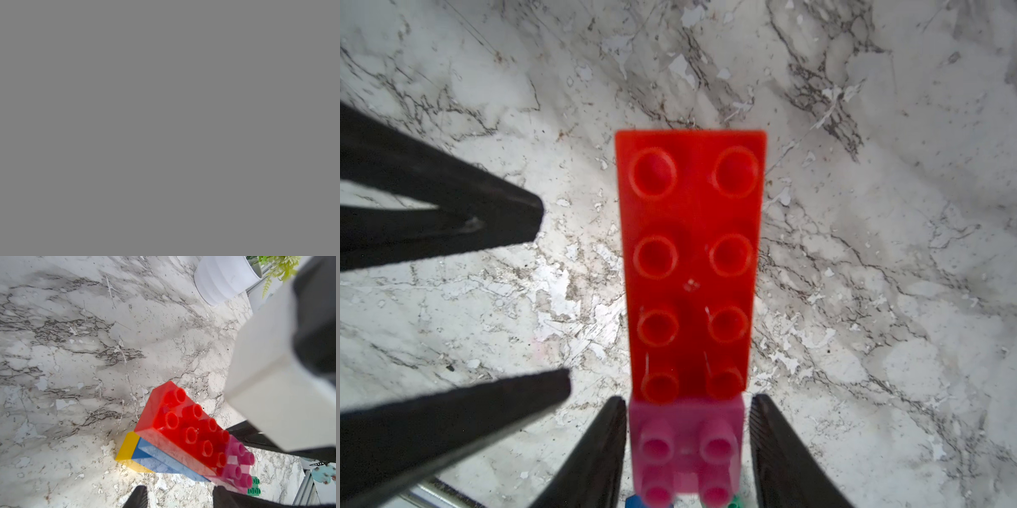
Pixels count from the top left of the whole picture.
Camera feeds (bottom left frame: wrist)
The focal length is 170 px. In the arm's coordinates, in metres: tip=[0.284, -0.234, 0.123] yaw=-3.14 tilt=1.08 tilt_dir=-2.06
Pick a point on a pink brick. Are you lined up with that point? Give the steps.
Pink brick: pixel (235, 464)
Where the gripper would land if lowered vertically: (105, 486)
Offset right in the image ≈ 0.045 m
Offset up in the image ≈ 0.015 m
Image right, in the arm's axes = (cos(yaw), sin(yaw)) = (cos(-3.14), sin(-3.14)) = (-1.000, -0.002)
Image up, in the arm's axes = (-sin(yaw), cos(yaw)) = (0.002, -1.000)
Move = offset right · image right + offset up · image up = 0.045 · (-1.000, -0.002) + 0.015 · (0.002, -1.000) = (-0.045, -0.015) m
Goal = tip + move = (0.284, -0.234) + (-0.045, -0.015) = (0.239, -0.249) m
Length of the move = √((-0.045)² + (-0.015)²) = 0.047 m
Lined up (within 0.02 m)? 0.047 ≥ 0.02, so no
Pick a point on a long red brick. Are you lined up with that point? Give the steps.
Long red brick: pixel (183, 425)
Where the gripper would land if lowered vertically: (105, 486)
Offset right in the image ≈ -0.005 m (measured parallel to the ground, though from here the point appears right of the landing spot)
Offset up in the image ≈ 0.033 m
Image right, in the arm's axes = (cos(yaw), sin(yaw)) = (cos(-3.14), sin(-3.14)) = (-1.000, -0.002)
Image up, in the arm's axes = (-sin(yaw), cos(yaw)) = (0.002, -1.000)
Move = offset right · image right + offset up · image up = -0.005 · (-1.000, -0.002) + 0.033 · (0.002, -1.000) = (0.005, -0.033) m
Goal = tip + move = (0.284, -0.234) + (0.005, -0.033) = (0.289, -0.267) m
Length of the move = √(0.005² + (-0.033)²) = 0.033 m
Lined up (within 0.02 m)? 0.033 ≥ 0.02, so no
